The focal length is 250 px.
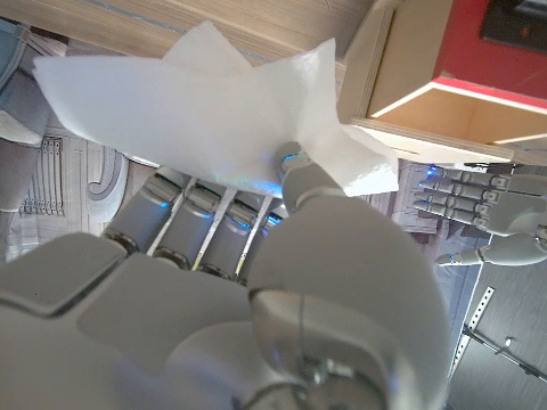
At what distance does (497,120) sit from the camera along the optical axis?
0.831ft

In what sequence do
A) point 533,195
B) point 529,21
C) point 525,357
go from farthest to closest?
point 525,357 → point 533,195 → point 529,21

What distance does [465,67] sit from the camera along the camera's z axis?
0.161m

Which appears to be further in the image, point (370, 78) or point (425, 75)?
point (370, 78)

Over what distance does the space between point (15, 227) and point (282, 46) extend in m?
0.713

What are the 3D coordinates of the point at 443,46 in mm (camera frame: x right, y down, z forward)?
(99, -87, 165)

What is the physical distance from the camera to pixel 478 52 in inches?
6.31

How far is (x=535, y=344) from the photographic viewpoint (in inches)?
65.99

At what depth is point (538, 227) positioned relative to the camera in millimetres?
389

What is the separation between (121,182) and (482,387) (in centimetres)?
235.1

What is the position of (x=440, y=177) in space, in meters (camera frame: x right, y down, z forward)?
(0.293, -0.045, 0.491)

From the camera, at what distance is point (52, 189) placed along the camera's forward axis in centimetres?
57.4

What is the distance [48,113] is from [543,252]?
3.071ft

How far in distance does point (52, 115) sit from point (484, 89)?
2.533 ft

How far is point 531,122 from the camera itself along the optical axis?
22.4 centimetres

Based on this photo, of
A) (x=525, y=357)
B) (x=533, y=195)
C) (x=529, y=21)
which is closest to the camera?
(x=529, y=21)

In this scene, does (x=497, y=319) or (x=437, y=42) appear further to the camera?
(x=497, y=319)

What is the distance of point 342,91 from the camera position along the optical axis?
0.330 metres

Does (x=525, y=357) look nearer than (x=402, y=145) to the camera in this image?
No

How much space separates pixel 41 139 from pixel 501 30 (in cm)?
78.6

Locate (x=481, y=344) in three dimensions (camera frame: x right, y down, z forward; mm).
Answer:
(1311, 828, 1765)

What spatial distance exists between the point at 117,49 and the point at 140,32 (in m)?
0.167

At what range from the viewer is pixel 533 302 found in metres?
1.685
